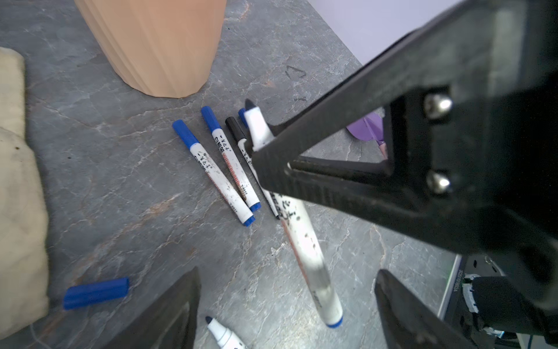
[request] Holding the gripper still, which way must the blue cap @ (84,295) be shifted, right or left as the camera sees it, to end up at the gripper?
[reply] Right.
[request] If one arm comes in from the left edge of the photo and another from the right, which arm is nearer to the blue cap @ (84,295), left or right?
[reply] Left.
